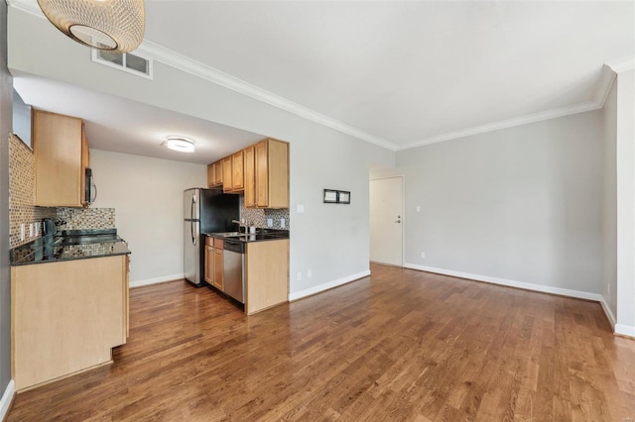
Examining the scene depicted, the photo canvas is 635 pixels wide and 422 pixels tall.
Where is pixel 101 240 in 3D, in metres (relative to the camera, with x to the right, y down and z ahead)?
(-2.87, 0.39, 3.16)

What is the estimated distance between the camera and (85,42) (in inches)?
42.8

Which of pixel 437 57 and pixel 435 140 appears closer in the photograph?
pixel 437 57

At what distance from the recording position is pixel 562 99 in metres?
3.23

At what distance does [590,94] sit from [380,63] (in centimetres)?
300

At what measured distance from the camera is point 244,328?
8.55 ft

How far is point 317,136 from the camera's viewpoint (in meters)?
3.79

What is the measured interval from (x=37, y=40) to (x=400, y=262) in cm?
594

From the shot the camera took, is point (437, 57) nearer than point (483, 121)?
Yes

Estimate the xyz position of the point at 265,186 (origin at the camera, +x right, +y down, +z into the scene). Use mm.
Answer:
(-712, -332, 3250)

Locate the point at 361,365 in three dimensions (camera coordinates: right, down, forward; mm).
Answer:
(367, 1282, 1974)

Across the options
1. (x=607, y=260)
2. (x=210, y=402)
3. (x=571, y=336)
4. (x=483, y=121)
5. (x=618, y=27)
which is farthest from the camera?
(x=483, y=121)

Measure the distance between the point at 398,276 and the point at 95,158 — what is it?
555 cm

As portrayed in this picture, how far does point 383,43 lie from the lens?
2.14 metres

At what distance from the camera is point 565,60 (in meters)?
2.41

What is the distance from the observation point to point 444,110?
141 inches

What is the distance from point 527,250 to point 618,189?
165cm

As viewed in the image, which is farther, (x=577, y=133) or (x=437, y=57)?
(x=577, y=133)

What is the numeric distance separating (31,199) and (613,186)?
5915 millimetres

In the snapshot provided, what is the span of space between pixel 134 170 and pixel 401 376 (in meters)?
4.80

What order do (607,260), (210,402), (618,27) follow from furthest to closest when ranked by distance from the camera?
1. (607,260)
2. (618,27)
3. (210,402)

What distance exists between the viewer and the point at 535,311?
303 cm

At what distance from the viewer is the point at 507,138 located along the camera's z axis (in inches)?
159
